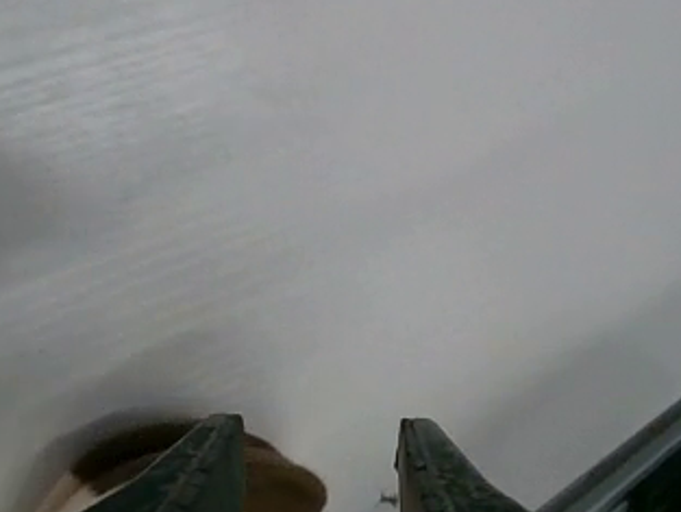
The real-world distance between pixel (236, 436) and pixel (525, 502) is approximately 25.9 centimeters.
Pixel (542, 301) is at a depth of 31.6 centimeters.
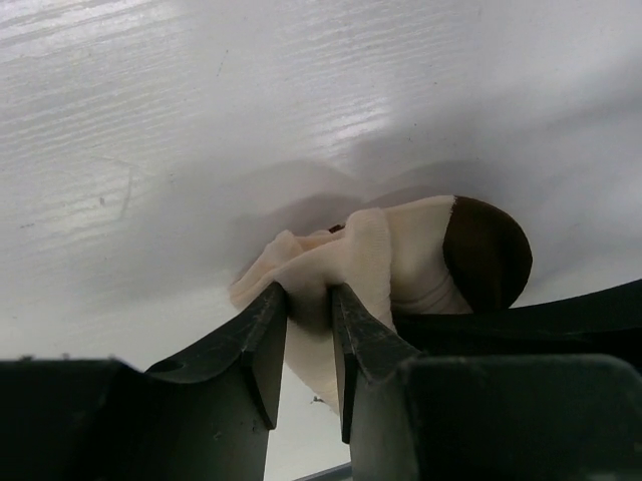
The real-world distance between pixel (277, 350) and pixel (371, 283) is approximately 4.8 centimeters.
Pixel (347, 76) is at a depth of 13.5 centimeters.
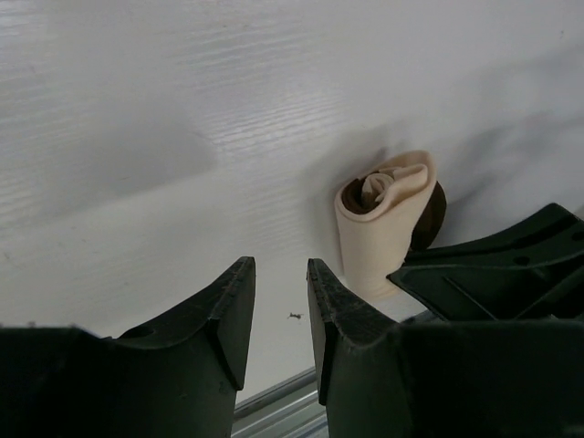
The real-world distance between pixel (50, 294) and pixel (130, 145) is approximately 9.1 centimeters.
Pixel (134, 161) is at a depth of 17.5 centimeters.
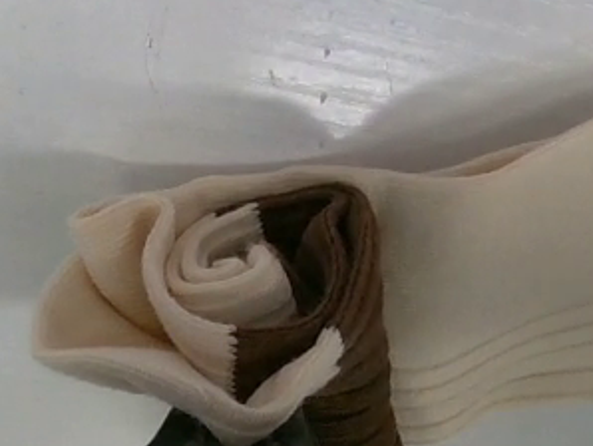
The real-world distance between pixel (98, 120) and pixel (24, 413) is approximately 7.3 centimeters.
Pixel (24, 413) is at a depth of 17.2 centimeters.
